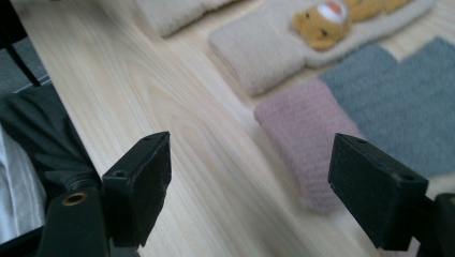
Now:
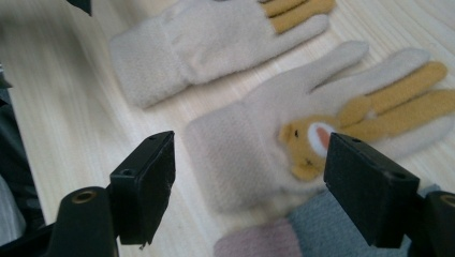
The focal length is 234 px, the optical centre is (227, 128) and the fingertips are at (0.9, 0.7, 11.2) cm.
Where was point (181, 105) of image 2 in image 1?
[199, 31]
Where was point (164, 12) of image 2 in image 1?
out of view
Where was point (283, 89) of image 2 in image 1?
out of view
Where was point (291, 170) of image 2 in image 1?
[310, 46]
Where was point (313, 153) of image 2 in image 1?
[326, 21]
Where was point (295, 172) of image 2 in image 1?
[316, 46]
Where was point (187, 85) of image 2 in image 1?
[203, 10]
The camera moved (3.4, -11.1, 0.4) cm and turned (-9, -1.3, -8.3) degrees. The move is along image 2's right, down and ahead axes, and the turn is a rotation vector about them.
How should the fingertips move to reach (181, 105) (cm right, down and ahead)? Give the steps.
In image 1: (199, 31)
Lens distortion: small
Without the rotation = (199, 31) rotated by (9, 1.3, 8.3) degrees = (220, -18)
Parallax in y = -18 - 105 = -123 px
Pixels from centre = -18 - 128 = -146 px
Depth = (focal length * move down - pixels from centre * move ahead) / parallax = (234 * (-11.1) - (-146) * 0.4) / (-123) = (-2597.4 - (-58.4)) / (-123) = -2539 / (-123) = 20.6 cm
Right of the camera = (x - centre x) * depth / focal length = (181 - 227) * 20.6 / 234 = -4.0 cm
Down from the camera = (y - centre y) * depth / focal length = (105 - 128) * 20.6 / 234 = -2.0 cm
From the fingertips = (right, down, depth) - fingertips = (-4.0, -2.0, 20.6) - (0.9, 0.7, 11.2) = (-4.9, -2.7, 9.4) cm
Is that point where the fingertips would close? no
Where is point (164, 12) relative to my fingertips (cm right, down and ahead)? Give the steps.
In image 1: out of view, so can't triangulate
Estimated depth ~ 20.8 cm
Right of the camera = (x - centre x) * depth / focal length = (164 - 227) * 20.8 / 234 = -5.6 cm
Down from the camera = (y - centre y) * depth / focal length = (12 - 128) * 20.8 / 234 = -10.3 cm
From the fingertips = (right, down, depth) - fingertips = (-5.6, -10.3, 20.8) - (0.9, 0.7, 11.2) = (-6.5, -11.0, 9.6) cm
Is that point where the fingertips would close? no
